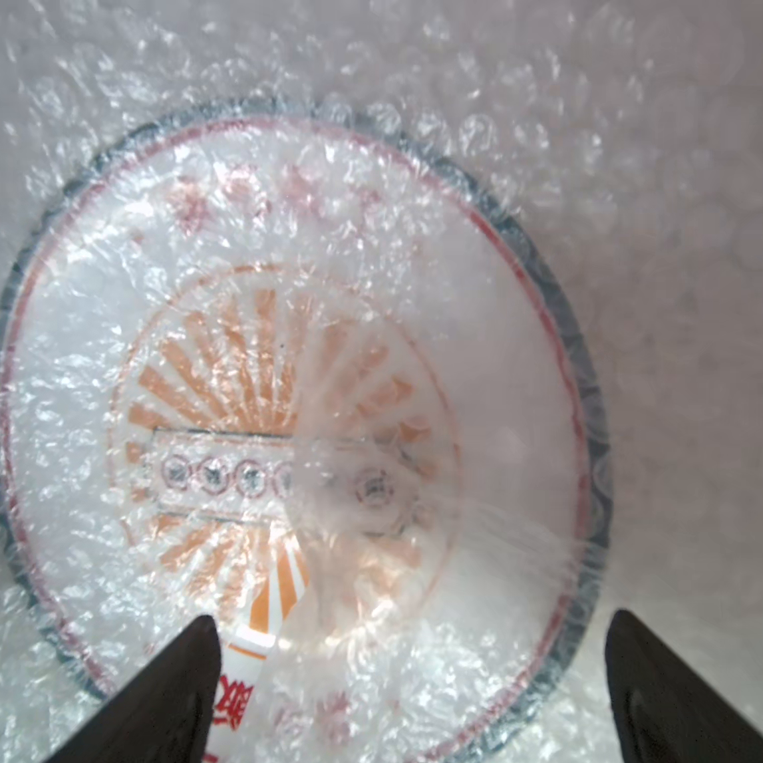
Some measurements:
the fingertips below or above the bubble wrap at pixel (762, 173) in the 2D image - below
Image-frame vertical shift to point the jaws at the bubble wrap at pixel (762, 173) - up
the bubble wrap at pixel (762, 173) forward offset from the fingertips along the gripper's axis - 6 cm
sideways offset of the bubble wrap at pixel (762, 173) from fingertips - right: 9 cm
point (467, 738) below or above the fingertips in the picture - below
